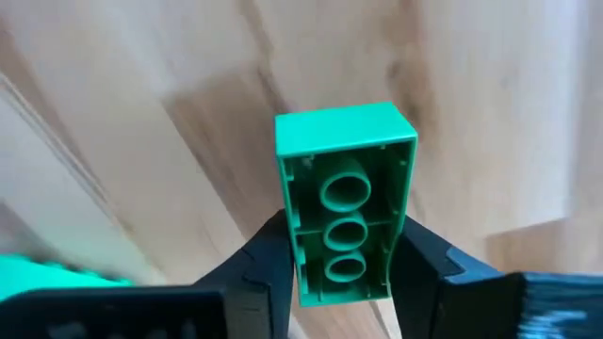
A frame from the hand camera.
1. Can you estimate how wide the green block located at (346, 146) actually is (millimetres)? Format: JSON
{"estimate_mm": 31}
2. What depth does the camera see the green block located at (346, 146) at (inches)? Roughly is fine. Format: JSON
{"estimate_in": 3}
